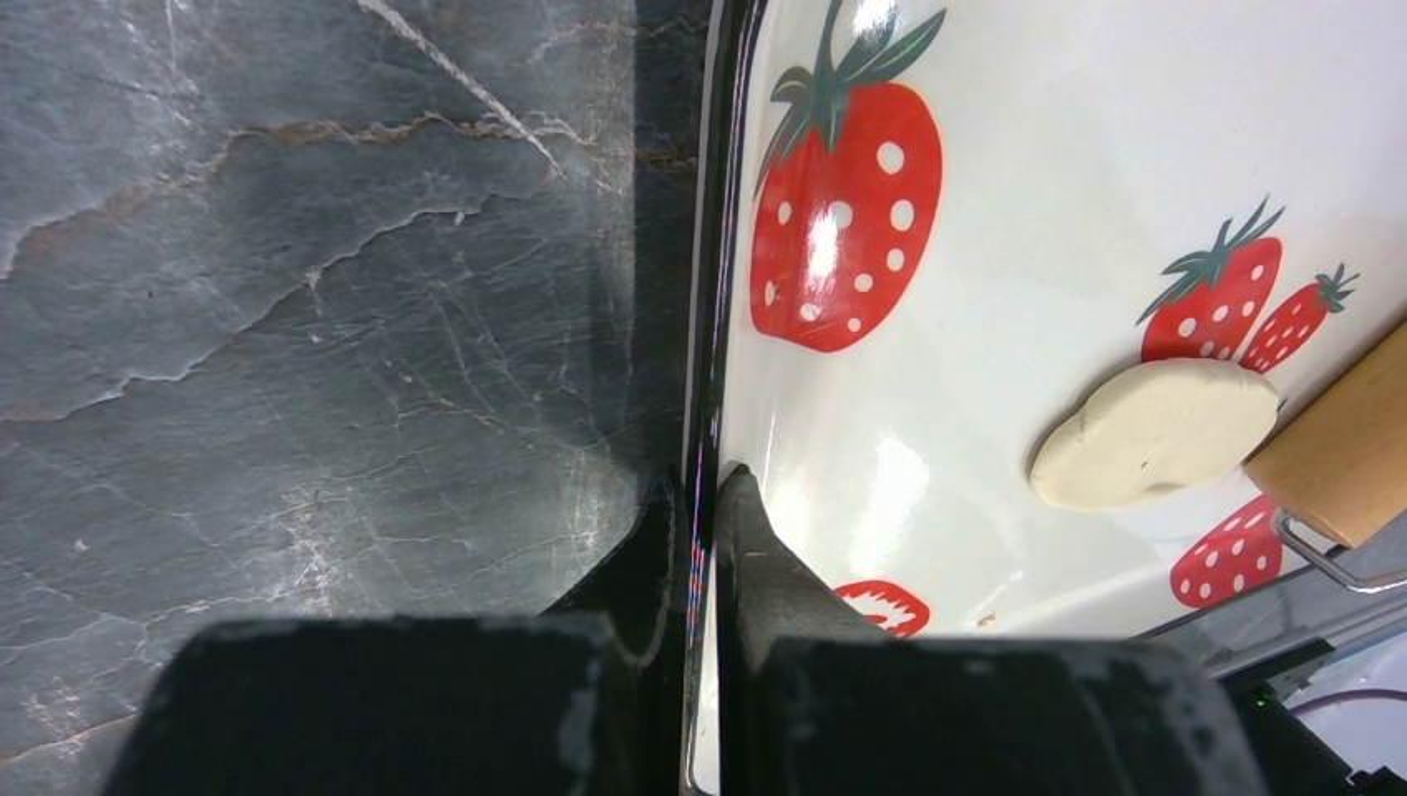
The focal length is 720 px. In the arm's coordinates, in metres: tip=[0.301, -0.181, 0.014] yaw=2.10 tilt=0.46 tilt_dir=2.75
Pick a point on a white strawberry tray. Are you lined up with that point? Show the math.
White strawberry tray: pixel (1072, 189)
Going straight down, the gripper lands at: (693, 468)
Gap right in the picture ≈ 0.085 m
Gap up in the picture ≈ 0.051 m
Picture right, in the arm's axes = (cos(yaw), sin(yaw)) = (cos(2.10), sin(2.10)) = (-0.505, 0.863)
Picture up, in the arm's axes = (-sin(yaw), cos(yaw)) = (-0.863, -0.505)
Move = gap right × picture right + gap up × picture up = 0.085 × (-0.505, 0.863) + 0.051 × (-0.863, -0.505) = (-0.087, 0.048) m
Goal = tip + move = (0.301, -0.181) + (-0.087, 0.048) = (0.214, -0.133) m
Distance to move = √((-0.087)² + 0.048²) = 0.099 m
Lined up (within 0.02 m)? 0.099 ≥ 0.02, so no
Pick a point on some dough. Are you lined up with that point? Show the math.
Dough: pixel (1165, 430)
Going straight down, the gripper lands at: (693, 468)
Gap right in the picture ≈ 0.145 m
Gap up in the picture ≈ -0.027 m (as if seen from straight overhead; perspective puts the point's pixel above the landing spot)
Picture right, in the arm's axes = (cos(yaw), sin(yaw)) = (cos(2.10), sin(2.10)) = (-0.505, 0.863)
Picture up, in the arm's axes = (-sin(yaw), cos(yaw)) = (-0.863, -0.505)
Move = gap right × picture right + gap up × picture up = 0.145 × (-0.505, 0.863) + (-0.027) × (-0.863, -0.505) = (-0.050, 0.139) m
Goal = tip + move = (0.301, -0.181) + (-0.050, 0.139) = (0.251, -0.042) m
Distance to move = √((-0.050)² + 0.139²) = 0.148 m
Lined up (within 0.02 m)? 0.148 ≥ 0.02, so no
